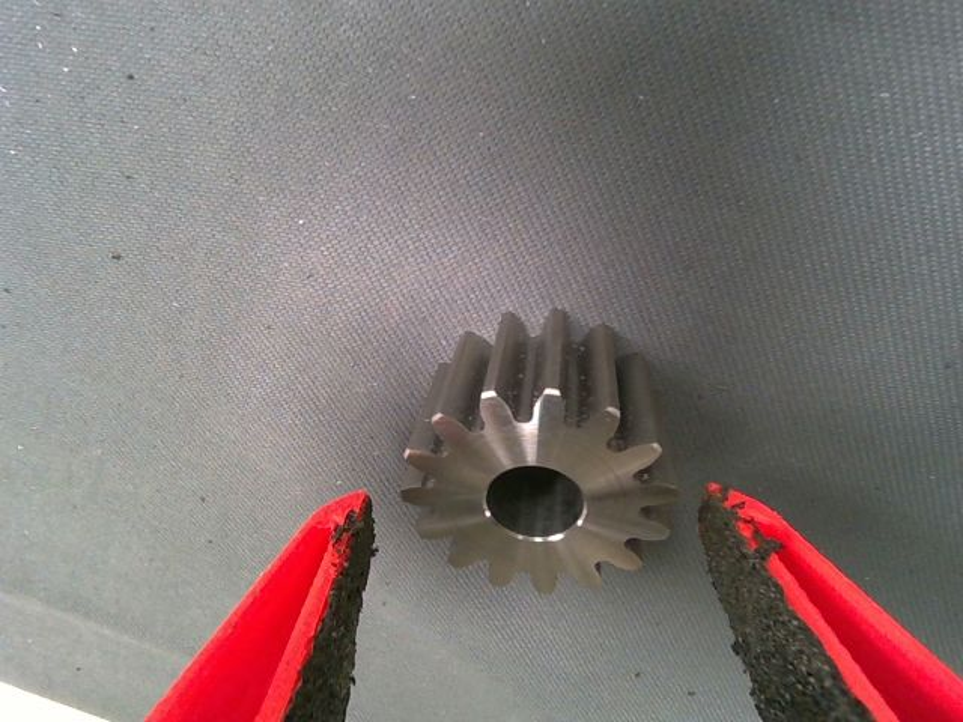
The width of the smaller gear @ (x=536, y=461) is 0.036 m.
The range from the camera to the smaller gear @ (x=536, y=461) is 0.081 m.
